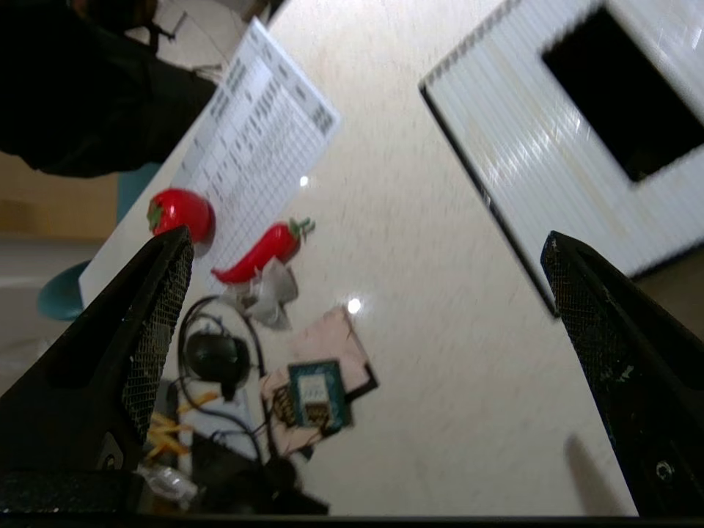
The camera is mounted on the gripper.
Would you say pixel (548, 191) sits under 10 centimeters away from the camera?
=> no
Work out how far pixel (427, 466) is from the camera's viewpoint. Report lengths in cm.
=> 40.5 centimeters
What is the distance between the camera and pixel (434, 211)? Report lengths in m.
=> 0.413 meters
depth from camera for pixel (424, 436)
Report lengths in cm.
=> 40.9 centimeters
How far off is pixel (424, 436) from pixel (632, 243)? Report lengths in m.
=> 0.275 meters
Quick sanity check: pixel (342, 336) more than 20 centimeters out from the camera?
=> yes
